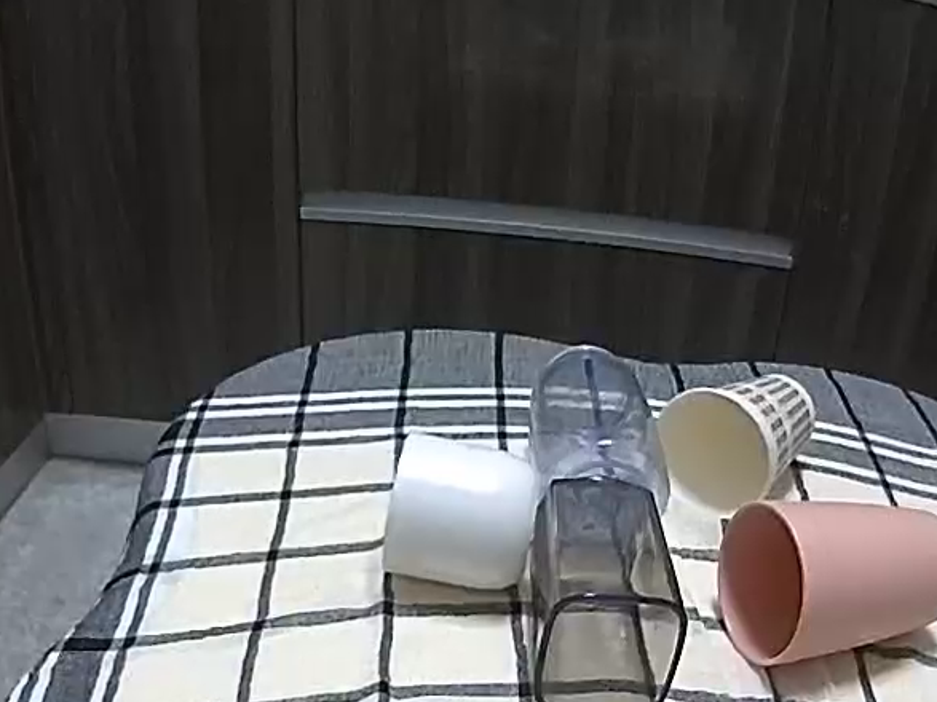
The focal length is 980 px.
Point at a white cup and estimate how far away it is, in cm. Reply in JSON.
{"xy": [458, 520], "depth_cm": 43.6}
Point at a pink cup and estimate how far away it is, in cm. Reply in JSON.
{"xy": [814, 578], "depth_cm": 38.4}
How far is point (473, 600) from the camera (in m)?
0.465
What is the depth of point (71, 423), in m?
1.394
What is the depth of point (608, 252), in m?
1.103
